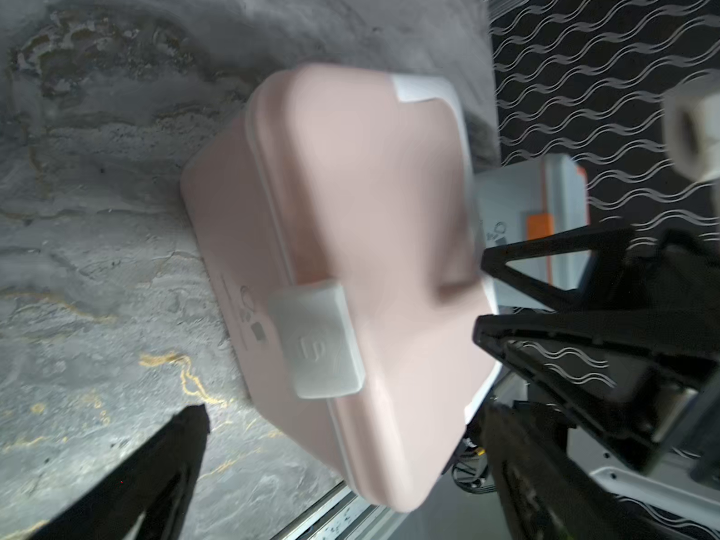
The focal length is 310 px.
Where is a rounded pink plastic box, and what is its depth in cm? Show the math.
Location: (326, 192)
Endpoints: (307, 66), (383, 504)
Size in pixels = √((383 - 307)² + (504 - 66)²) = 445 px
True size ≈ 19.6 cm
Depth = focal length · true size / size in pixels = 310 · 19.6 / 445 = 13.7 cm
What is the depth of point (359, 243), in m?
0.139
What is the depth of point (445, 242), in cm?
18.8
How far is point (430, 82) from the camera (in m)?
0.183
